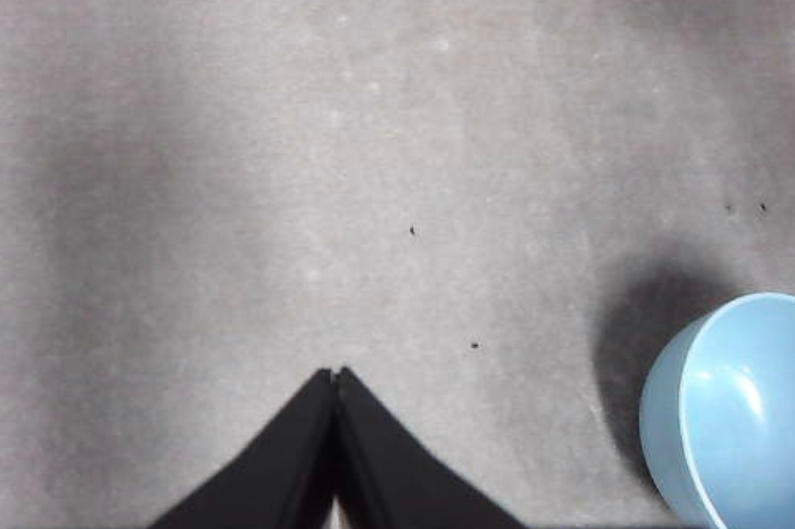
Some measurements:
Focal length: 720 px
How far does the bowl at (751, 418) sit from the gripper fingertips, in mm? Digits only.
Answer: 312
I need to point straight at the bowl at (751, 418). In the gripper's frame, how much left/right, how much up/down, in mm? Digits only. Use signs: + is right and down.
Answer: 206, 134
